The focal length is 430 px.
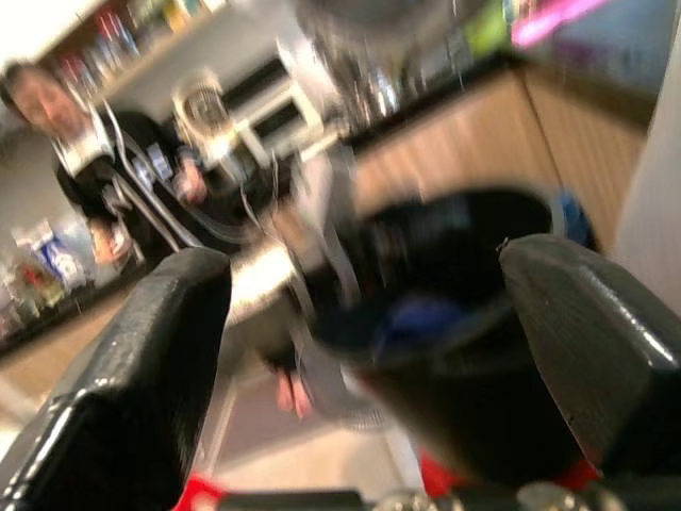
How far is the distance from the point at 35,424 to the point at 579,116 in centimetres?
100.0

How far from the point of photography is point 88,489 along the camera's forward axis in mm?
61

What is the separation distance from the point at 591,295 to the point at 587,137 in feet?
3.104

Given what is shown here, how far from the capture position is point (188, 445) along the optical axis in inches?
2.89

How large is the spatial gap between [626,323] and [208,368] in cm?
6.9

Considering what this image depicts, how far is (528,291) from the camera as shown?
0.090 metres

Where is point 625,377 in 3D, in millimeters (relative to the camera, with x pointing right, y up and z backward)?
(43, -19, -65)

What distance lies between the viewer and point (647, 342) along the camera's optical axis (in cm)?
6.1

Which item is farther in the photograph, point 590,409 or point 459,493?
point 590,409

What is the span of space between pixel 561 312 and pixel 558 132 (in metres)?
0.971

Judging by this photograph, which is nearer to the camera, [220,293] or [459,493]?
[459,493]

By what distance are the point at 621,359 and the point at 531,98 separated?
1.027 m

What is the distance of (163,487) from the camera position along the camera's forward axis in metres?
0.071

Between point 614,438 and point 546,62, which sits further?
point 546,62

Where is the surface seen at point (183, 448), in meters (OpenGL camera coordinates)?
(-0.026, -0.033, -0.072)

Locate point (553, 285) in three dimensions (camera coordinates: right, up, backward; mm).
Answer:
(40, -7, -80)

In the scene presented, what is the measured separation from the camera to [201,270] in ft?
0.259

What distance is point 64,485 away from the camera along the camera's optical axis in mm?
57

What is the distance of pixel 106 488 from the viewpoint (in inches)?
2.51

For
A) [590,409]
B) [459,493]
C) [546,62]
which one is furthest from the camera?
[546,62]

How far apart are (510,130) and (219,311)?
1056 millimetres

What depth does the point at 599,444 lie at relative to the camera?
71mm

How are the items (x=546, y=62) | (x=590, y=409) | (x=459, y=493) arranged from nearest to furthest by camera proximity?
(x=459, y=493), (x=590, y=409), (x=546, y=62)
